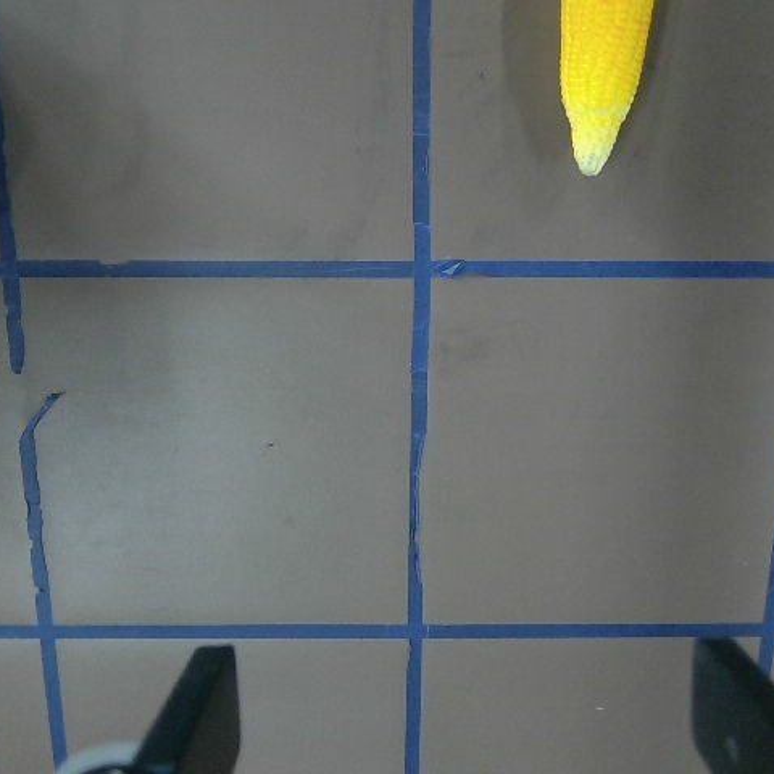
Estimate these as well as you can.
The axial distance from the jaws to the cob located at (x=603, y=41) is 240 mm.
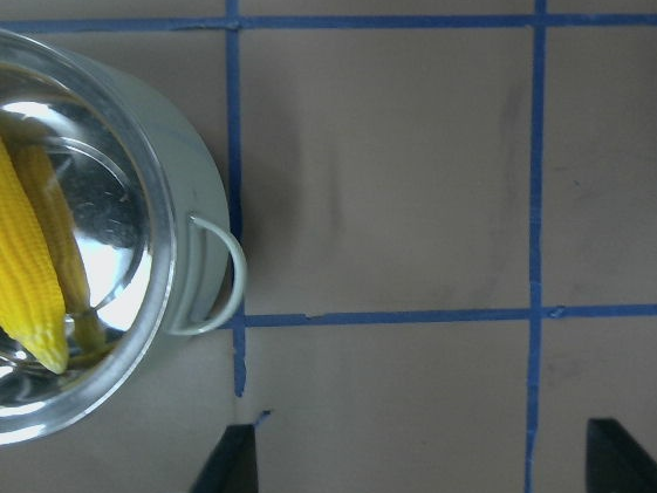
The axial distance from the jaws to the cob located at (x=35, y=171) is 229 mm.
